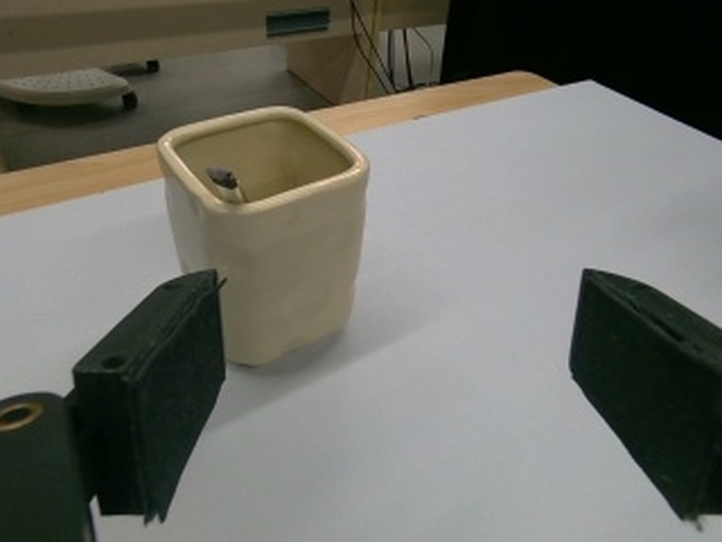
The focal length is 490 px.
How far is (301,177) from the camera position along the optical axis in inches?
10.95

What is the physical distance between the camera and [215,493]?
21.5 cm

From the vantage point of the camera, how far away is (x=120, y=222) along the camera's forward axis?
343 mm

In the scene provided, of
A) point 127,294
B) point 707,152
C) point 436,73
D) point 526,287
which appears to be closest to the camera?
point 127,294

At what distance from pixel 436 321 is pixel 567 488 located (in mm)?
113

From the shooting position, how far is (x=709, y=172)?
18.93 inches

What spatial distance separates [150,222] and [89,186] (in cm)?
10.1

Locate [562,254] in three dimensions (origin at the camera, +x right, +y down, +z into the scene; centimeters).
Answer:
(14.9, -1.2, 36.5)

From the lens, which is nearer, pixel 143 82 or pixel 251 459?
pixel 251 459

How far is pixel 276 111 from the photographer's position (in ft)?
0.837

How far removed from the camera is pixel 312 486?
0.222 m

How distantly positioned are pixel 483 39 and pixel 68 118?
1.367 meters

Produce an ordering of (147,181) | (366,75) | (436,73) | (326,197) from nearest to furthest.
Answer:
(326,197) < (147,181) < (366,75) < (436,73)

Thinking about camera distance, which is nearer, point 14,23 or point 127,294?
point 127,294

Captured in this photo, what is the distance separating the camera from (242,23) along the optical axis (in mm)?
1368

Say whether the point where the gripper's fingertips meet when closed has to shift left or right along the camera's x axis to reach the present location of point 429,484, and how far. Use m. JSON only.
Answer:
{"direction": "right", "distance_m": 0.025}

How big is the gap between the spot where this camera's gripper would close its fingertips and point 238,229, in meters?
0.101

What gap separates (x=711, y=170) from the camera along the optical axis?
48.6 cm

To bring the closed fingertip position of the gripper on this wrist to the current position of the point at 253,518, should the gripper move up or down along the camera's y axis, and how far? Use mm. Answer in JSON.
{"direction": "down", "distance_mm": 99}

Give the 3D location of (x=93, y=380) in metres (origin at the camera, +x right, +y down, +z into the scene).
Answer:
(-0.035, 0.014, 0.063)

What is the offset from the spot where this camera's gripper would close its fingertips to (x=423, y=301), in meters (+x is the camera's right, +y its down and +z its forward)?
(0.033, 0.012, 0.201)

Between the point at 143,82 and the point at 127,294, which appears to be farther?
the point at 143,82

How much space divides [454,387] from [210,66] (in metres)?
2.111

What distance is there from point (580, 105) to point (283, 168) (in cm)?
44.9

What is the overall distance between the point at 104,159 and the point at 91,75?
146.1cm

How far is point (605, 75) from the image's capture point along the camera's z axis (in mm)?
1238

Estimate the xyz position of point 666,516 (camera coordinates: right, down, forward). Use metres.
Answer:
(0.141, 0.113, 0.228)
